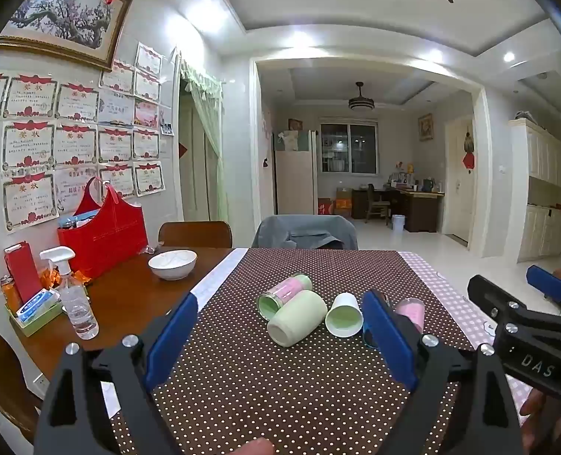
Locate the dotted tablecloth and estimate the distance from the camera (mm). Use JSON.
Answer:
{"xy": [277, 384], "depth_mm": 291}

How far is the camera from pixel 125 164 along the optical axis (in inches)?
39.23

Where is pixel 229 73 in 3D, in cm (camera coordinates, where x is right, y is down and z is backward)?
(-59.3, -180.5, -217.5)

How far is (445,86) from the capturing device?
238.9 centimetres

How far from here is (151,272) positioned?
2.298ft

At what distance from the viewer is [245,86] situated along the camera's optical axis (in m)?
2.214

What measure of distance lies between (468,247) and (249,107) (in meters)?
3.537

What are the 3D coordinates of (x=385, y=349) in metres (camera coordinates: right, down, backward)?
(0.045, 0.052, -0.080)

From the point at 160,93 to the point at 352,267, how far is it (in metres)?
1.565

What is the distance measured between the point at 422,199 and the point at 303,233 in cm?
331.9

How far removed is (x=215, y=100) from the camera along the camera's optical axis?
2060 mm

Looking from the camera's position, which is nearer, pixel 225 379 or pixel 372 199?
pixel 225 379

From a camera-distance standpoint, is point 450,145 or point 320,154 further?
point 320,154

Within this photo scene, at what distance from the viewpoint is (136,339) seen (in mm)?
68

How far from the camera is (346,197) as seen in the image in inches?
191.11

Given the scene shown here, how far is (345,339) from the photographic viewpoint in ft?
1.275

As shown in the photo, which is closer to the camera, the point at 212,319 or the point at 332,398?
the point at 332,398

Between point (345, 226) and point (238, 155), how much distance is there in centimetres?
170.7
